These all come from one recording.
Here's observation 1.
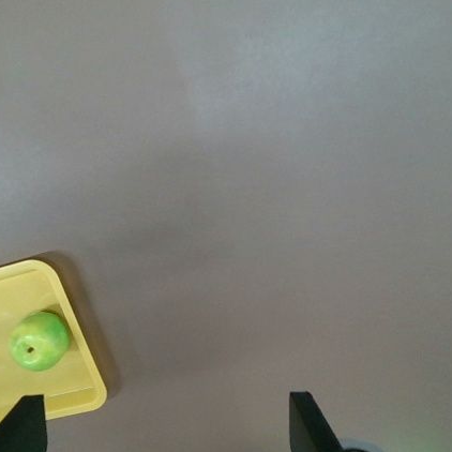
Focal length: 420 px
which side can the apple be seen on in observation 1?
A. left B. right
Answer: A
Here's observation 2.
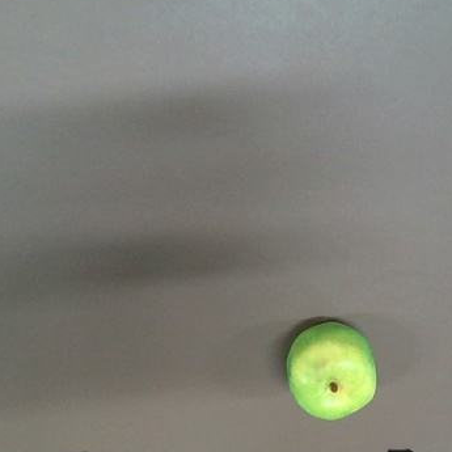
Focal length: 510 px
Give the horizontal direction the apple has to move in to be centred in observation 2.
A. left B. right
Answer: A
